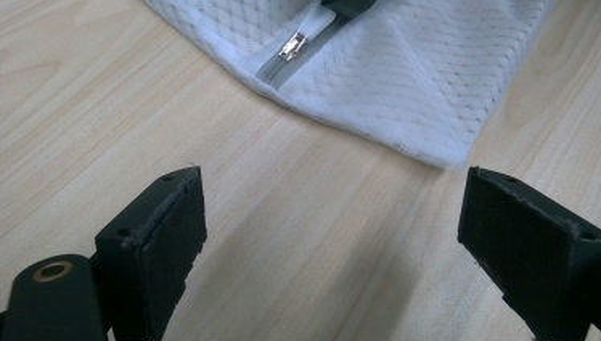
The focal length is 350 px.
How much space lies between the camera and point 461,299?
0.115 m

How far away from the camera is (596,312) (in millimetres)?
62

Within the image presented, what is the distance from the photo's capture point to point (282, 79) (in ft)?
0.477

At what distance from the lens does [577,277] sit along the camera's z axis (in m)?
0.061

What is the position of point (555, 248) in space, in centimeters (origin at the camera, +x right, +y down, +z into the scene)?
(4.7, 1.4, 6.3)

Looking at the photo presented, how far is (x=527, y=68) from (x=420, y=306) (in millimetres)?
124

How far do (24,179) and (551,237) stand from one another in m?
0.155

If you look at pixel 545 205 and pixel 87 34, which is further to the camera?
pixel 87 34

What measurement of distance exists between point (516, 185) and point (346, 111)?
7.6 cm

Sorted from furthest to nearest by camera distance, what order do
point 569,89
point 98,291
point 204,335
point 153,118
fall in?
point 569,89 → point 153,118 → point 204,335 → point 98,291

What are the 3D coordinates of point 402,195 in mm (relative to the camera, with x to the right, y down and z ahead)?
(38, 9, 130)

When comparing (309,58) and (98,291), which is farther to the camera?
(309,58)

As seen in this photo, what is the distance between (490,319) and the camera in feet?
0.371

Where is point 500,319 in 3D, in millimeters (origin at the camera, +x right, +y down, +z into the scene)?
(65, 49, 113)

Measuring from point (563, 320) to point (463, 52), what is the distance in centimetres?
13.3

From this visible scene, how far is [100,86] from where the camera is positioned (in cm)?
14.1

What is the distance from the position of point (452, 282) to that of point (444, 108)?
7.2 cm

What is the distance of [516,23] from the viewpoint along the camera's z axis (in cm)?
17.4

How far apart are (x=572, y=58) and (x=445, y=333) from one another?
147 mm

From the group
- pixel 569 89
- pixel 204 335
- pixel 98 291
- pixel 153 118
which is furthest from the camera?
pixel 569 89

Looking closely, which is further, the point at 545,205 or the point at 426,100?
the point at 426,100

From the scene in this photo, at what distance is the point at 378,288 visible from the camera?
11.5 cm

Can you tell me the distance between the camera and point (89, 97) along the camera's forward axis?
0.454 ft
